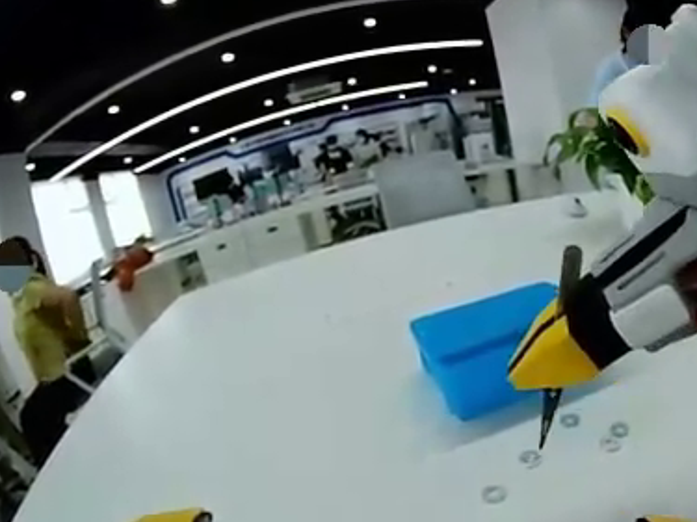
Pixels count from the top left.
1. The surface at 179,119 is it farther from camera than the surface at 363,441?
yes
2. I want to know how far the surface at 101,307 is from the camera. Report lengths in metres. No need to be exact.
1.8
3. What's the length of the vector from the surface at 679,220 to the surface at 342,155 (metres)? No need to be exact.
5.5
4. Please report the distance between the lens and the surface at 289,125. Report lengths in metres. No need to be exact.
5.5
